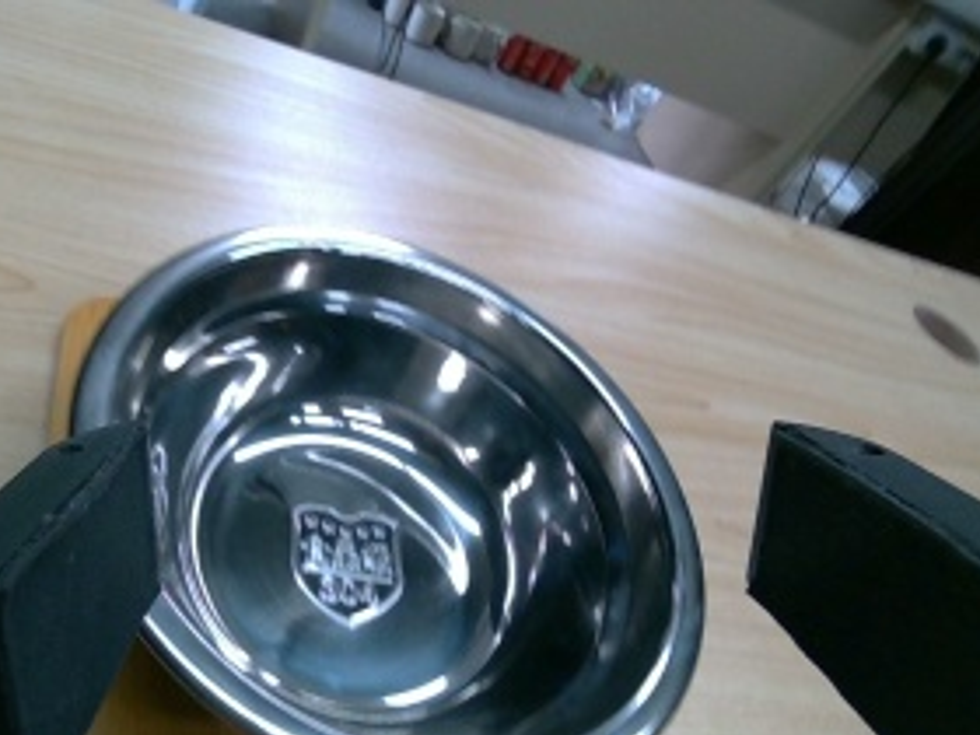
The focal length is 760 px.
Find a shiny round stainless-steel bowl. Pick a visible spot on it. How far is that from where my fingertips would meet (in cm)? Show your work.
Where the fingertips would meet: at (453, 470), depth ≈ 11.4 cm
Shiny round stainless-steel bowl: at (428, 610), depth ≈ 18.7 cm
Forward = object depth - fingertip depth = 18.7 - 11.4 = 7.3 cm
Right of the fingertips ≈ 0.0 cm
Down from the fingertips ≈ 3.9 cm
Straight-line distance = sqrt(forward^2 + right^2 + down^2) = sqrt(7.3^2 + 0.0^2 + 3.9^2) = 8.3 cm
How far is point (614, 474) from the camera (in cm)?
18.3
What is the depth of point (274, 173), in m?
0.292
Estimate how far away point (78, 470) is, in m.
0.080
